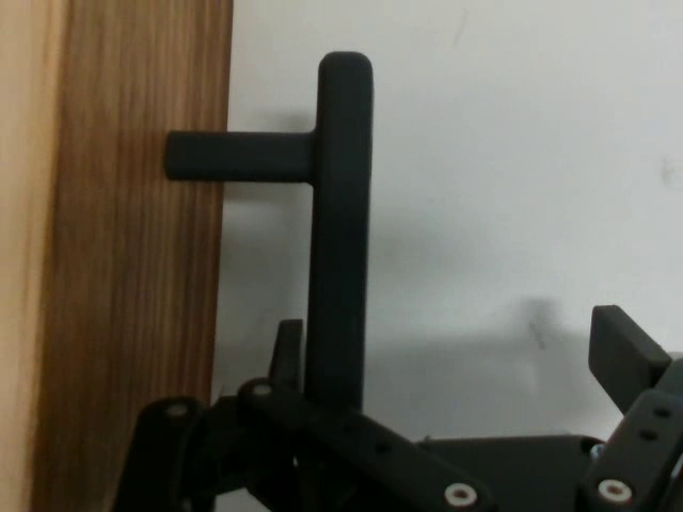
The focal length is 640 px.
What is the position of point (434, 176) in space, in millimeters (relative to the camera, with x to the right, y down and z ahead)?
(32, -27, 220)

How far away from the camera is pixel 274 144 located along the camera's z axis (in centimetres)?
17.1

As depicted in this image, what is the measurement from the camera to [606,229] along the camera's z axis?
0.692 feet

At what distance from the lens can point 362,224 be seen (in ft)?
0.52

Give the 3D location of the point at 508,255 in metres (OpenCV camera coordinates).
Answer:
(0.055, 0.000, 0.214)

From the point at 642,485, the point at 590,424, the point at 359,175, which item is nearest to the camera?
the point at 642,485

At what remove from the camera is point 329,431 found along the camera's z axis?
4.43 inches

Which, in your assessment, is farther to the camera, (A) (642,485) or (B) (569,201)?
(B) (569,201)

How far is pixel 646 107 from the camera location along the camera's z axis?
0.21 metres

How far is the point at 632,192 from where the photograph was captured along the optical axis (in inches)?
8.32

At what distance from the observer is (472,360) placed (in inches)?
8.34

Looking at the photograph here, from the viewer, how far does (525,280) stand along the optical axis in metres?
0.21

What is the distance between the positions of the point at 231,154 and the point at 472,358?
10.3 centimetres

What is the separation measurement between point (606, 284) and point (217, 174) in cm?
12.8

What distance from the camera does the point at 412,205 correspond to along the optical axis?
22.0cm

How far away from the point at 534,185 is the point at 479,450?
12.4cm

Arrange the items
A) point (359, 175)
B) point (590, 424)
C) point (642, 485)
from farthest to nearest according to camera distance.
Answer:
point (590, 424) → point (359, 175) → point (642, 485)

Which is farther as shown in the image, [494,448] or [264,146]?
[264,146]

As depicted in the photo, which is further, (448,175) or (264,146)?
(448,175)

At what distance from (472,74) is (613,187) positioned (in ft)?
0.20

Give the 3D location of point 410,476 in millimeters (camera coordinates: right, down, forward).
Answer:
(10, 34, 98)

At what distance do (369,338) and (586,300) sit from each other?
0.07 metres

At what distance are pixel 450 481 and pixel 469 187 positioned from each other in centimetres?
13.7
